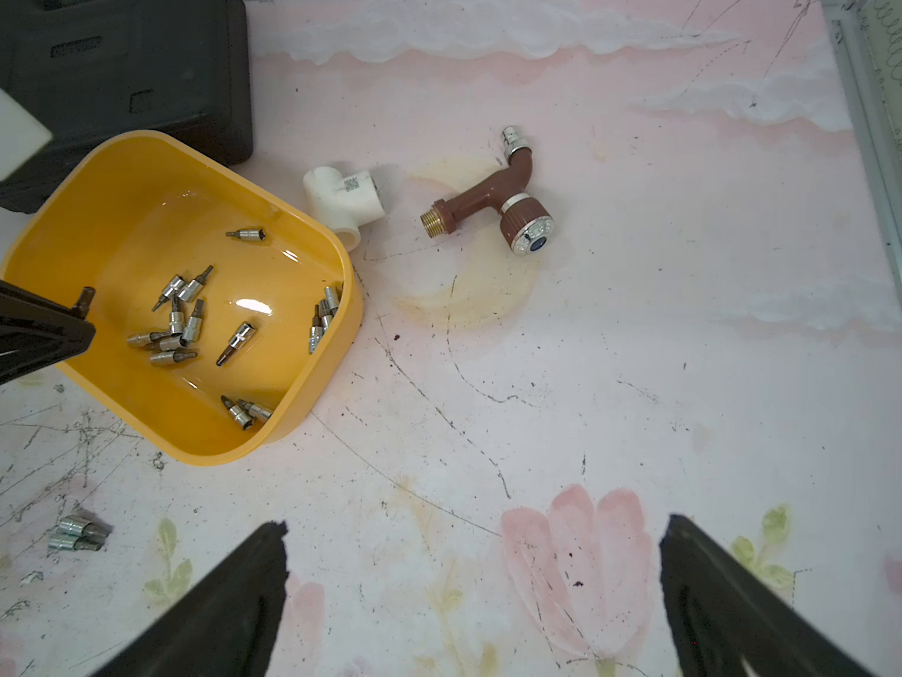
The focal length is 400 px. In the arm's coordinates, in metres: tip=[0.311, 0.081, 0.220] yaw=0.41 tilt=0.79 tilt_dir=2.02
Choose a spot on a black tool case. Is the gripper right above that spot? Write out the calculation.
Black tool case: at (132, 56)
Where the gripper would land: (482, 484)
Gap right in the image ≈ -0.287 m
Gap up in the image ≈ 0.307 m
Image right, in the arm's axes = (cos(yaw), sin(yaw)) = (cos(0.41), sin(0.41)) = (0.917, 0.399)
Image up, in the arm's axes = (-sin(yaw), cos(yaw)) = (-0.399, 0.917)
Move = gap right × image right + gap up × image up = -0.287 × (0.917, 0.399) + 0.307 × (-0.399, 0.917) = (-0.386, 0.167) m
New position = tip + move = (0.311, 0.081) + (-0.386, 0.167) = (-0.075, 0.248) m
Distance to move = √((-0.386)² + 0.167²) = 0.421 m
Lined up (within 0.02 m)? 0.421 ≥ 0.02, so no
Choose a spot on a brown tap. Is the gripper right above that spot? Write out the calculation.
Brown tap: at (500, 192)
Where the gripper would land: (482, 484)
Gap right in the image ≈ 0.016 m
Gap up in the image ≈ 0.207 m
Image right, in the arm's axes = (cos(yaw), sin(yaw)) = (cos(0.41), sin(0.41)) = (0.917, 0.399)
Image up, in the arm's axes = (-sin(yaw), cos(yaw)) = (-0.399, 0.917)
Move = gap right × image right + gap up × image up = 0.016 × (0.917, 0.399) + 0.207 × (-0.399, 0.917) = (-0.068, 0.196) m
New position = tip + move = (0.311, 0.081) + (-0.068, 0.196) = (0.243, 0.277) m
Distance to move = √((-0.068)² + 0.196²) = 0.207 m
Lined up (within 0.02 m)? 0.207 ≥ 0.02, so no
